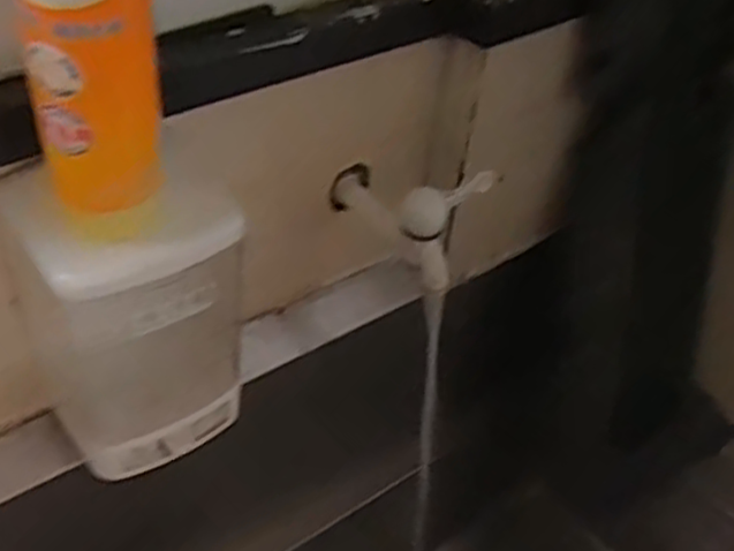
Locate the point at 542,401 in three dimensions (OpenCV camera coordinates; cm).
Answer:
(21.0, 15.1, 101.8)

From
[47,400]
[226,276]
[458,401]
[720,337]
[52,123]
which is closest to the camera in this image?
[52,123]

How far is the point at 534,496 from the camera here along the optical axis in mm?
1062

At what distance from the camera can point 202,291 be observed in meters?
0.479

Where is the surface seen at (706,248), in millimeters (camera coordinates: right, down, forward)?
(319, -25, 806)

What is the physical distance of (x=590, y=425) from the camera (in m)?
1.005

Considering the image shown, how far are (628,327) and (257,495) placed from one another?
0.435 meters

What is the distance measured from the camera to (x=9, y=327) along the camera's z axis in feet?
1.760

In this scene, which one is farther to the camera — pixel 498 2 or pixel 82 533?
pixel 82 533

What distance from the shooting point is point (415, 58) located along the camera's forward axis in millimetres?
613

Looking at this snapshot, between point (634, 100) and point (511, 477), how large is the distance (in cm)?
49.2

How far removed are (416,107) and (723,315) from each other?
406 mm

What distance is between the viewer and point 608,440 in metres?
1.002

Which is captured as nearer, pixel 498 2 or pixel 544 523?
pixel 498 2

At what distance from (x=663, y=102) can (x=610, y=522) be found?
1.701ft

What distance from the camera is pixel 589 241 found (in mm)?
860

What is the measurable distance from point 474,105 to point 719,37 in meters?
0.226

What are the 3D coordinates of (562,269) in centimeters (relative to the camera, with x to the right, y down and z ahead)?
(20.6, -0.6, 89.8)

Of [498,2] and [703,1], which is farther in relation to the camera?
[703,1]

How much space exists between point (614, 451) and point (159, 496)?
0.520 m

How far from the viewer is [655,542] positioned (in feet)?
3.191

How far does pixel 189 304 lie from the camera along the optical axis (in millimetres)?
480

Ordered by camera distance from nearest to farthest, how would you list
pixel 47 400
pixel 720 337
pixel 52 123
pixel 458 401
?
pixel 52 123
pixel 47 400
pixel 720 337
pixel 458 401
